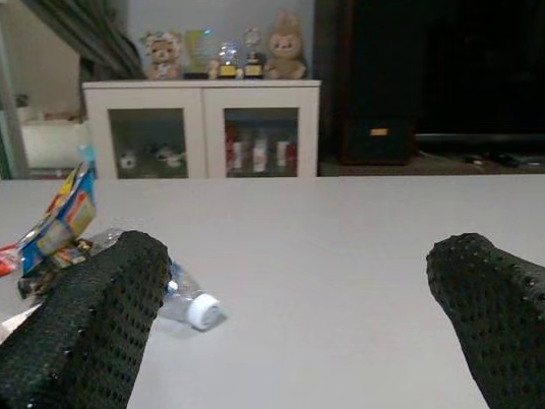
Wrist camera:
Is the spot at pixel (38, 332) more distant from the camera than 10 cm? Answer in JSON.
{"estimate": false}

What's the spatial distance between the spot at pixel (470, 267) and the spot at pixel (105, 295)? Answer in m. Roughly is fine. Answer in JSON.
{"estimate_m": 0.07}

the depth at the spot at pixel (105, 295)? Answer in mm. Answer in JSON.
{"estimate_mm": 71}

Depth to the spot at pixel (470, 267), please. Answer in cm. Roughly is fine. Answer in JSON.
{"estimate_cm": 9}

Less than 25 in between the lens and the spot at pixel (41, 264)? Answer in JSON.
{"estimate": true}

